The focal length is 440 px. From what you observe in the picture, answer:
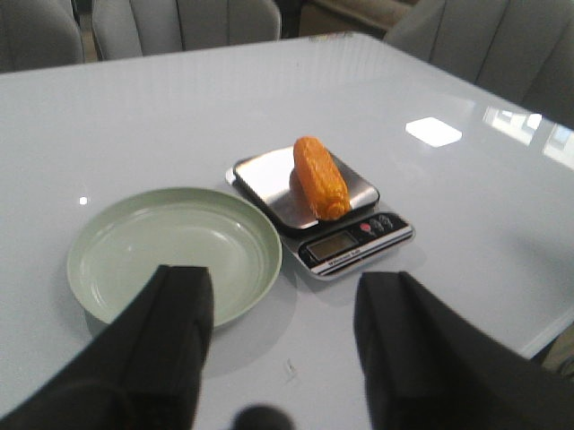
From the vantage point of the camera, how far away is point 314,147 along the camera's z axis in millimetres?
516

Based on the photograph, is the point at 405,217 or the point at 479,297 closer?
the point at 479,297

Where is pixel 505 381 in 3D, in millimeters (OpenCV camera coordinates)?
(34, 29, 69)

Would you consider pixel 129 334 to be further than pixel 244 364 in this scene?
No

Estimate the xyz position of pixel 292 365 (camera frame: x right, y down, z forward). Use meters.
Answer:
(0.004, 0.143, 0.370)

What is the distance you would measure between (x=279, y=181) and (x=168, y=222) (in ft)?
0.44

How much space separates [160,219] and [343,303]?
0.22 metres

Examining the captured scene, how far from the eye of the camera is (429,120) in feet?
2.58

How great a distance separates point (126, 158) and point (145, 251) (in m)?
0.20

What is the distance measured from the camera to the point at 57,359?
0.35 meters

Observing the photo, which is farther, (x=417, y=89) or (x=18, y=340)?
(x=417, y=89)

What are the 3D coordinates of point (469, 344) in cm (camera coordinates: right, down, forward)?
(3.2, 2.7, 7.9)

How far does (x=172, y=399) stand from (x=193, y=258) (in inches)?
14.88

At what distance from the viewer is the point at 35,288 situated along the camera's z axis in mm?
404

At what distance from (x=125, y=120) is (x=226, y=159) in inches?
7.35

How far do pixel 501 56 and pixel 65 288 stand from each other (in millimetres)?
1092

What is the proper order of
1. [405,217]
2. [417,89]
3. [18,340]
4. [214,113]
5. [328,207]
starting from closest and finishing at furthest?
[18,340] < [328,207] < [405,217] < [214,113] < [417,89]

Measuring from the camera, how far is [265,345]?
15.05 inches

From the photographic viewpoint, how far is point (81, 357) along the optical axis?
0.261 feet

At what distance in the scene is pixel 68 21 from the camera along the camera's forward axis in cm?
95.1

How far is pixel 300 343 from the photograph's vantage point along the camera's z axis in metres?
0.39

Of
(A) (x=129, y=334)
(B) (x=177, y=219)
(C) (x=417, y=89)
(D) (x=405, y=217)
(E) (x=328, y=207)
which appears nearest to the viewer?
(A) (x=129, y=334)

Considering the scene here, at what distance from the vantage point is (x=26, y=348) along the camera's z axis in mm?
356
